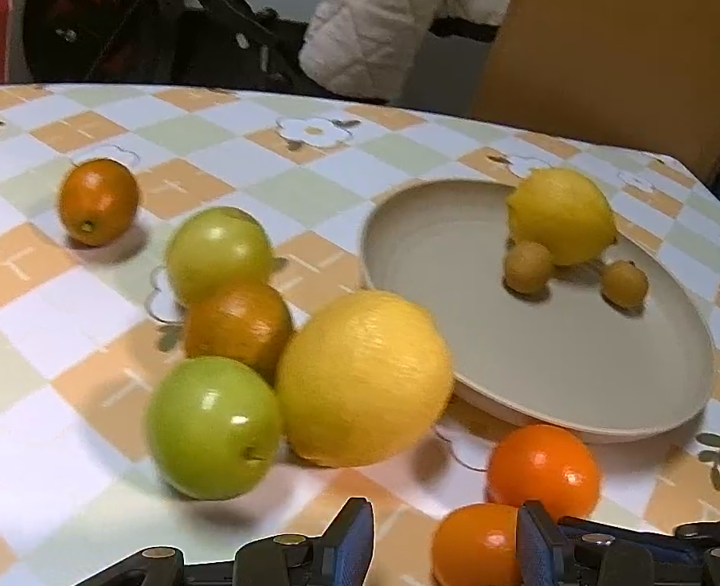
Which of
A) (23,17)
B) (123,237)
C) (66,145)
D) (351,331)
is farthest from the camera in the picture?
(23,17)

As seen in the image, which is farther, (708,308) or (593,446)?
(708,308)

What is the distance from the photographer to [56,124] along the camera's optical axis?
378mm

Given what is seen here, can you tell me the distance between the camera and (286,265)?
298mm

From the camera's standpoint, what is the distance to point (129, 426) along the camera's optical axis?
8.12 inches

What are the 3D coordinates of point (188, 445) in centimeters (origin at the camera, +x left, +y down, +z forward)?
(5.2, 4.3, 16.8)

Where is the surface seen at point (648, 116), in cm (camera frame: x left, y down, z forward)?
(-33.2, -22.1, 62.8)

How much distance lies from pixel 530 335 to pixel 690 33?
1.657 feet

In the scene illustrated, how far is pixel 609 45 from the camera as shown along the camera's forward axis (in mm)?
600

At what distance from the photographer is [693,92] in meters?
0.592

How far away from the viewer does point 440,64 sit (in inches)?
45.57

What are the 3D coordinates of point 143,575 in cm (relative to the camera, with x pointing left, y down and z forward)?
(3.9, 4.6, 8.9)

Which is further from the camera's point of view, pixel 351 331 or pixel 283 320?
pixel 283 320

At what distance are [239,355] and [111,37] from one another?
3.776 feet

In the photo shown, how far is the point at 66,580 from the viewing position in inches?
6.12

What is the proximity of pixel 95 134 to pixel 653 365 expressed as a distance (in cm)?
38.0

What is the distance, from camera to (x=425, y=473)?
0.709 ft

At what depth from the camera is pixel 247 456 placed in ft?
0.574

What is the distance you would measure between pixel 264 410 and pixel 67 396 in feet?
0.297

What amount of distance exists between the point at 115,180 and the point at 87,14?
1.086m

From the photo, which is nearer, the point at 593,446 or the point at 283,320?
the point at 283,320

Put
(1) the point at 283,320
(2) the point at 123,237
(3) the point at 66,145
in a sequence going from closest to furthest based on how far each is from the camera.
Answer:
(1) the point at 283,320, (2) the point at 123,237, (3) the point at 66,145

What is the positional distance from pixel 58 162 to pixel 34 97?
0.125m
